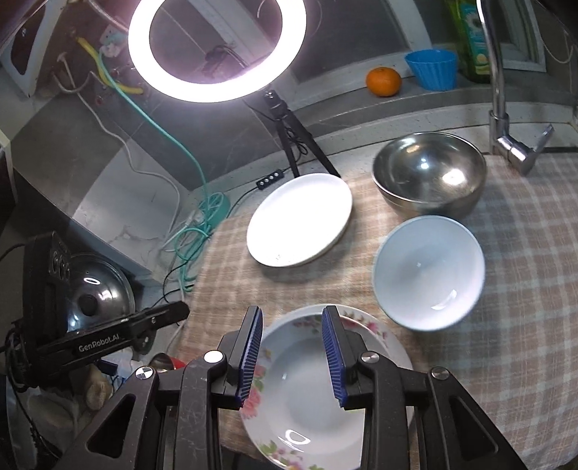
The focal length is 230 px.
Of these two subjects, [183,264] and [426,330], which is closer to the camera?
[426,330]

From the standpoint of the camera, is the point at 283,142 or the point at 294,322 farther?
the point at 283,142

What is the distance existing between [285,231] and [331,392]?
25.6 centimetres

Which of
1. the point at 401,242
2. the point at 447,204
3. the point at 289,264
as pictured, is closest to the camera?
the point at 447,204

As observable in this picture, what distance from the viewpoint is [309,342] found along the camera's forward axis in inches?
9.60

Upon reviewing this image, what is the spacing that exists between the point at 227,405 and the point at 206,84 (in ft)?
1.305

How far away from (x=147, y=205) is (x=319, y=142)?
0.489 meters

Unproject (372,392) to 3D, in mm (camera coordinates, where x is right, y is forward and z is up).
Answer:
(26, 58, -49)

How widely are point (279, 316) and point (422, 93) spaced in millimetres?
485

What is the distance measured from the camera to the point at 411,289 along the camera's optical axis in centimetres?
21.6

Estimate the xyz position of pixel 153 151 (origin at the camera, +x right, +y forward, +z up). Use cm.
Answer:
(-39.7, 57.7, 25.3)

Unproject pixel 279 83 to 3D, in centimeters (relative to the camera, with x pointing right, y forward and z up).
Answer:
(-2.4, 50.6, 38.4)

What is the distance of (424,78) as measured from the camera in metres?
0.321

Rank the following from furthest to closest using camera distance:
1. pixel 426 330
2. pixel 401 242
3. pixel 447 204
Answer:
pixel 401 242
pixel 447 204
pixel 426 330

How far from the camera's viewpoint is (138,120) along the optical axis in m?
0.486

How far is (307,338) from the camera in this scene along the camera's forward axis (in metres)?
0.244

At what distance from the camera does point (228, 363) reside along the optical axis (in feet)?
0.239

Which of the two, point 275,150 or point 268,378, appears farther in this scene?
point 275,150

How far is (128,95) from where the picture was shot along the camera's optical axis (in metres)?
0.409

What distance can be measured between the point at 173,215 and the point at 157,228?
0.243 ft

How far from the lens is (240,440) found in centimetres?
21.8

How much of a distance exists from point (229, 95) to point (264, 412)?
0.451 meters

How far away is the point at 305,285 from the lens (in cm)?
31.0
